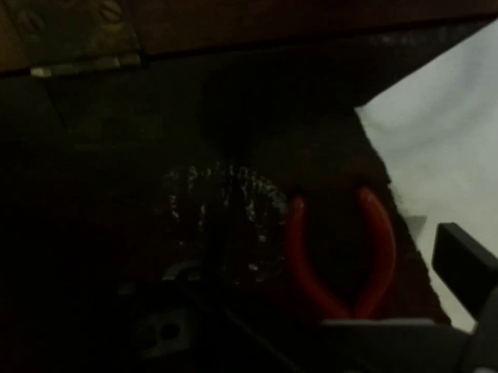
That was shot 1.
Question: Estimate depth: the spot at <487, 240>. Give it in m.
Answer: 0.168 metres.

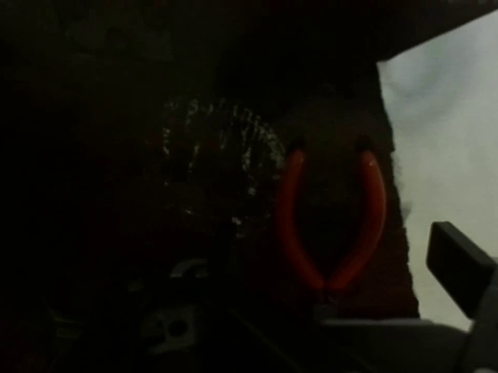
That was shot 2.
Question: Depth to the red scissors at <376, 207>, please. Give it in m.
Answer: 0.162 metres.

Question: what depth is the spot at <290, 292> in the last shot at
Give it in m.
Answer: 0.212 metres.

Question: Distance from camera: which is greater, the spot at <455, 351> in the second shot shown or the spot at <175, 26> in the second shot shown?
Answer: The spot at <175, 26> in the second shot shown.

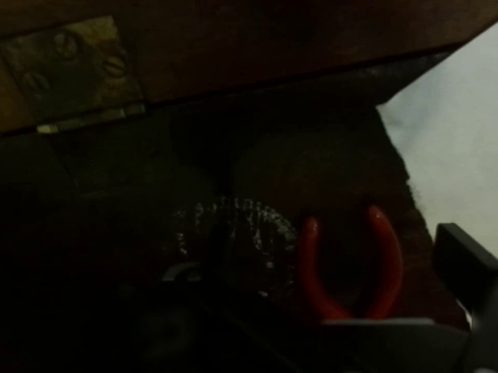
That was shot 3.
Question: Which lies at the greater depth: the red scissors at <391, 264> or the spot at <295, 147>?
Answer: The red scissors at <391, 264>.

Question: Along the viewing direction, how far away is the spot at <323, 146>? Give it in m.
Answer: 0.149 metres.

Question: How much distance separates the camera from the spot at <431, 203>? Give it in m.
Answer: 0.165 metres.

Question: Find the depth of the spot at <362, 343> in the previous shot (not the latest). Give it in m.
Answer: 0.088 metres.

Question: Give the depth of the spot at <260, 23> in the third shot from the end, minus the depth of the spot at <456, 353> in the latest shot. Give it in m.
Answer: 0.040 metres.

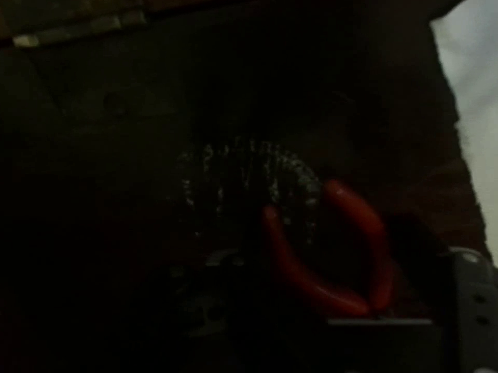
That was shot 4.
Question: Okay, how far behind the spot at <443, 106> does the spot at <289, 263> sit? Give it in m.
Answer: 0.030 metres.

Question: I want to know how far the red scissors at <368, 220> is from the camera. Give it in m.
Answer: 0.154 metres.

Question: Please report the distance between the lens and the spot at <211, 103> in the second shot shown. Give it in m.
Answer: 0.150 metres.

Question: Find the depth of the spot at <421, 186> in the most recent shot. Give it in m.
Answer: 0.150 metres.

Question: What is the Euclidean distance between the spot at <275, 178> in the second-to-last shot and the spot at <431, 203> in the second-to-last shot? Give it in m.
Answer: 0.071 metres.

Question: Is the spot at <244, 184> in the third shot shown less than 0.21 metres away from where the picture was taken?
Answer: Yes.

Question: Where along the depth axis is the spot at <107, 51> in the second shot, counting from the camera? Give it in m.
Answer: 0.143 metres.

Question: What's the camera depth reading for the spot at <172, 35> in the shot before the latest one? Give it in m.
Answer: 0.127 metres.

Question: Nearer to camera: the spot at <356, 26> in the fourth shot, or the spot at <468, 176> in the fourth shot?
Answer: The spot at <356, 26> in the fourth shot.

